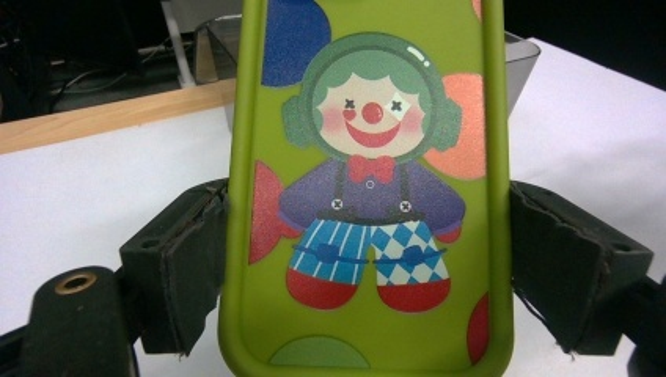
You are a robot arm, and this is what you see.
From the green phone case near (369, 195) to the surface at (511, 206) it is three centimetres.
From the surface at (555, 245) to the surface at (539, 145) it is thirty-two centimetres.
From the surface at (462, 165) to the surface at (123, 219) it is twenty-five centimetres.
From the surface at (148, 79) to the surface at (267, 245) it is one hundred ninety centimetres.
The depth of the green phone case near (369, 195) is eight centimetres.
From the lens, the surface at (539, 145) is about thirty-four centimetres away.
